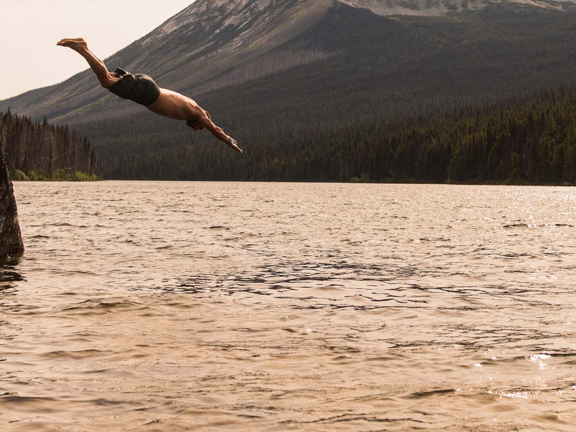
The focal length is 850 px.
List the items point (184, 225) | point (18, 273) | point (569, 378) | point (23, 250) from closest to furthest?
point (569, 378), point (18, 273), point (23, 250), point (184, 225)

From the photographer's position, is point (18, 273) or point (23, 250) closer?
point (18, 273)

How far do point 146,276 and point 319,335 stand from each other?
931cm

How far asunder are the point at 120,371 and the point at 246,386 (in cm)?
204

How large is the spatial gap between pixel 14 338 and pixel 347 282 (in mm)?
9513

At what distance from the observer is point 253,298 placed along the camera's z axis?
18.9 metres

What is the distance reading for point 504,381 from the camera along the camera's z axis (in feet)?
35.4

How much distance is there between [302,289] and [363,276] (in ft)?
9.40

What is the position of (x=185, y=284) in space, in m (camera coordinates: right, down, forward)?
(-2.47, 1.67, 21.24)

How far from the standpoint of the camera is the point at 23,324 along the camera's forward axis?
15.4 m

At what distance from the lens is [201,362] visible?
12315mm

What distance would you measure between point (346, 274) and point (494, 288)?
15.3ft

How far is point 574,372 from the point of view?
11218 millimetres

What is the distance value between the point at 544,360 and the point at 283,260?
15579 mm

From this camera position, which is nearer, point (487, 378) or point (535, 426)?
point (535, 426)

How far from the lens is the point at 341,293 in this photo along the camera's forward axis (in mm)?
19517

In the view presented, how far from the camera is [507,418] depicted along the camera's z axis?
912 centimetres

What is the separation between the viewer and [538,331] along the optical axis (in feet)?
46.8

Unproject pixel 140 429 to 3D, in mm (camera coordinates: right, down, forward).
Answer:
(-1492, 2197, 8997)

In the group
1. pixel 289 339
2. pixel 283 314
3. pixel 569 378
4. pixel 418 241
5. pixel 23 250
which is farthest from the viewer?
pixel 418 241

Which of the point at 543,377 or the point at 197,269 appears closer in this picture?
the point at 543,377

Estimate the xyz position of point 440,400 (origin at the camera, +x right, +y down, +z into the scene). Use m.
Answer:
(1.80, 2.18, 9.89)

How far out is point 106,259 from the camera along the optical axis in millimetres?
26846
